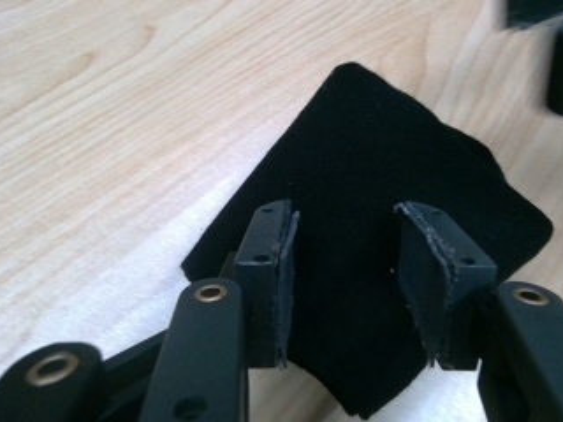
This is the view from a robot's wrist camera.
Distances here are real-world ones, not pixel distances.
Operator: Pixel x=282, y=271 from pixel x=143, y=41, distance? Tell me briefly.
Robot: I'd say 16cm.
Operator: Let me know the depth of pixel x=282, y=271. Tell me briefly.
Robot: Roughly 8cm.
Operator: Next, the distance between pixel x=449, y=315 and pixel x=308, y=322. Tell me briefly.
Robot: About 4cm apart.
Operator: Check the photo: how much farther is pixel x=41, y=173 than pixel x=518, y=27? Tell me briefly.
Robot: Roughly 5cm farther from the camera.
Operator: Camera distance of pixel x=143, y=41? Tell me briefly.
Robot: Looks like 19cm.
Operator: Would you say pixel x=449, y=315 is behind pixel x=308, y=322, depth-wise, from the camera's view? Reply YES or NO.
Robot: NO
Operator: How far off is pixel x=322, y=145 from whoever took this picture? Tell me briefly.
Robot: It's roughly 11cm from the lens.
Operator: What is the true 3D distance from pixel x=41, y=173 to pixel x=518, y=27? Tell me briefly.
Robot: I get 17cm.
